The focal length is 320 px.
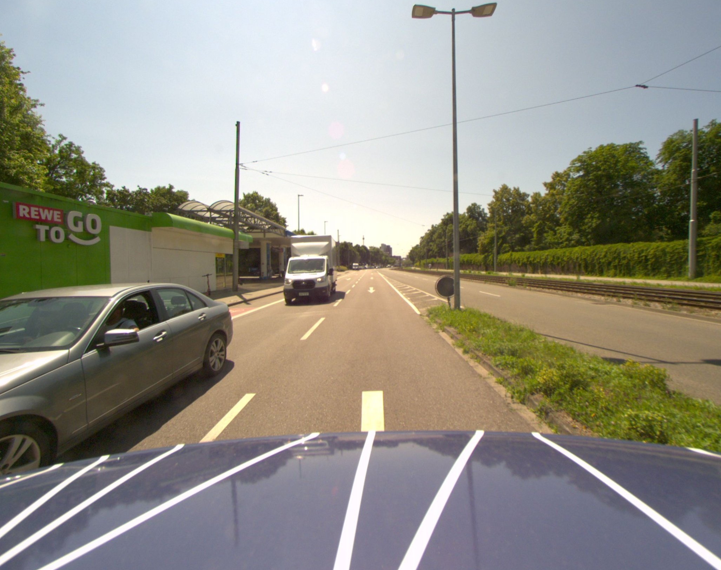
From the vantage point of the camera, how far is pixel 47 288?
9.89 meters

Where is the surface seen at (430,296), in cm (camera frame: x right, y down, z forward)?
(359, 56, 1609)

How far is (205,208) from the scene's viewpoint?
25.0 meters

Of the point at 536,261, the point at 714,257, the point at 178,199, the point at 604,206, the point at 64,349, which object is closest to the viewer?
the point at 64,349

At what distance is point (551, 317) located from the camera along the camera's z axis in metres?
9.46

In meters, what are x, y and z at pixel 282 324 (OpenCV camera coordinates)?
(-2.31, 1.19, 9.83)

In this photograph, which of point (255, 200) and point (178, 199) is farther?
point (255, 200)

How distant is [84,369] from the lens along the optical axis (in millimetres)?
2809

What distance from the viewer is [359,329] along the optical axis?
845 centimetres

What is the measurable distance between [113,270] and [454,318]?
1234 centimetres

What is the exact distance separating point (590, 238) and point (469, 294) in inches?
998

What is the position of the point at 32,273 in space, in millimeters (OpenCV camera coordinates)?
(-9289, -341, 9484)

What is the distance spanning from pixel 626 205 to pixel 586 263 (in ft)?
24.1

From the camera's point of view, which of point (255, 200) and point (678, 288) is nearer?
point (678, 288)

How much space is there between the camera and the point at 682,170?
26463 mm

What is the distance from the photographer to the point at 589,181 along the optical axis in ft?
112

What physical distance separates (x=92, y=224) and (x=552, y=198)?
54688mm

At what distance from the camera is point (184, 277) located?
56.4ft

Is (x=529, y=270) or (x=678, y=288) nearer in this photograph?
(x=678, y=288)

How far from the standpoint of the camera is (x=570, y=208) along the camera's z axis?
36.1 meters

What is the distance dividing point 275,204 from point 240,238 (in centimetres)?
4601

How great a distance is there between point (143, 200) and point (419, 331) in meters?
52.1

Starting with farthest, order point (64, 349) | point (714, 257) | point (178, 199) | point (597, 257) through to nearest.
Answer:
point (178, 199) > point (597, 257) > point (714, 257) > point (64, 349)
